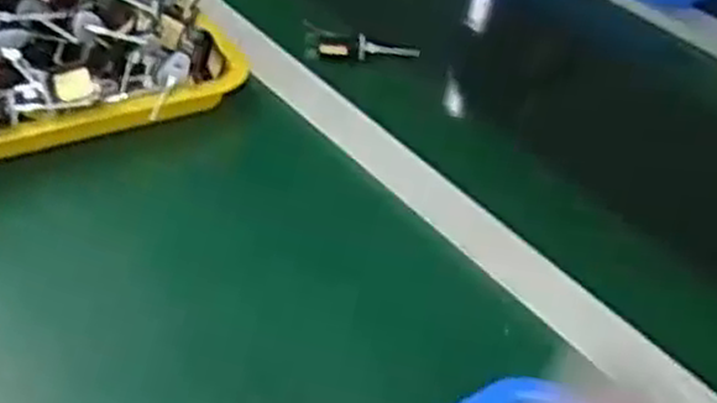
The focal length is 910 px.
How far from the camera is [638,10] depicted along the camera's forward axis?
1.005 metres

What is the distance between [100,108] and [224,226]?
0.159 m

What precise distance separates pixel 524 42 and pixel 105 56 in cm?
55.5

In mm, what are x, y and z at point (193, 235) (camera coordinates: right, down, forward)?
(-108, 22, 587)

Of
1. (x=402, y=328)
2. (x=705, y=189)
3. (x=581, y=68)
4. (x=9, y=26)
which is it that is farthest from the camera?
(x=581, y=68)

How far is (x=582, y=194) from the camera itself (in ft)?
3.323

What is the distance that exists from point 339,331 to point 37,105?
279 mm

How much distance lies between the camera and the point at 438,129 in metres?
1.060

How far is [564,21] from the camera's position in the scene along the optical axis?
41.25 inches

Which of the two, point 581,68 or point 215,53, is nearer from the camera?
point 215,53

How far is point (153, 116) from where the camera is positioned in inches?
26.43

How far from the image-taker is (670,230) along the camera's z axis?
93.6 centimetres

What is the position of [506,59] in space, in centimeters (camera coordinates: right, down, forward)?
(17.3, -16.7, 109.0)

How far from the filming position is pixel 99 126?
26.14 inches

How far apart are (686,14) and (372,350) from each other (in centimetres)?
61.7

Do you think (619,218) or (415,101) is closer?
(619,218)

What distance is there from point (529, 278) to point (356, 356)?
0.150 m

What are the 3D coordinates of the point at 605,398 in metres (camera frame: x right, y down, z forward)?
(0.072, 0.058, 0.272)

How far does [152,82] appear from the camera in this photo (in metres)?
0.713

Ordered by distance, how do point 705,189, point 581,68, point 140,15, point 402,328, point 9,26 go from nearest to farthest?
point 402,328 < point 9,26 < point 140,15 < point 705,189 < point 581,68

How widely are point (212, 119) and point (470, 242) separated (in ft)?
0.732

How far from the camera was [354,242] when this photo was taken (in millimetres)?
565

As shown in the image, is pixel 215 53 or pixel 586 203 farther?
pixel 586 203
